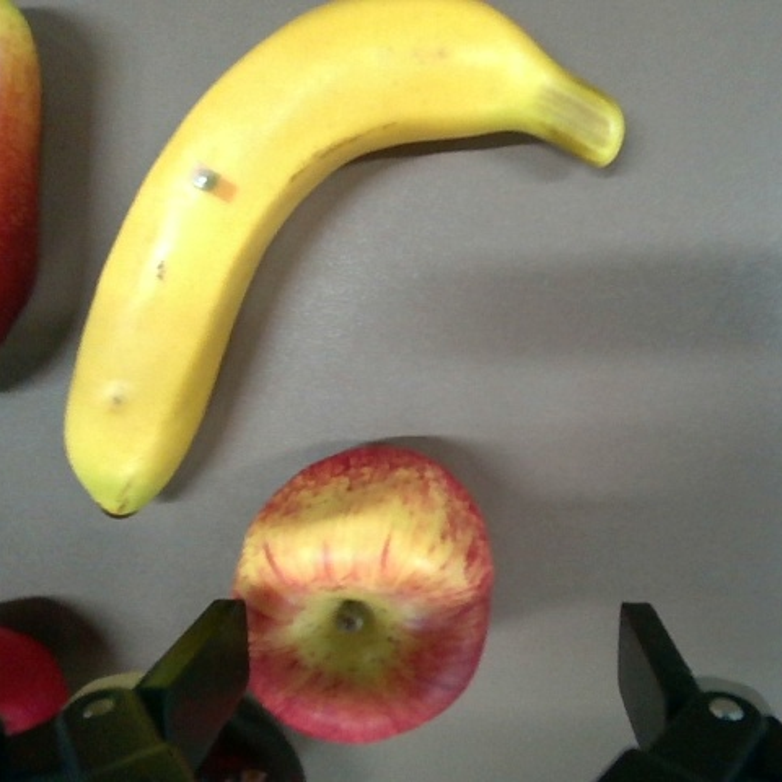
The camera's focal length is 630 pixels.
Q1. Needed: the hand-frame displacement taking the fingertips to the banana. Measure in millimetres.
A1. left: 18, then up: 144, then forward: 8

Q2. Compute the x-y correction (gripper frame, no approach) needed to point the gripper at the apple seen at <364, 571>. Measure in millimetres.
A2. left: 15, then up: 24

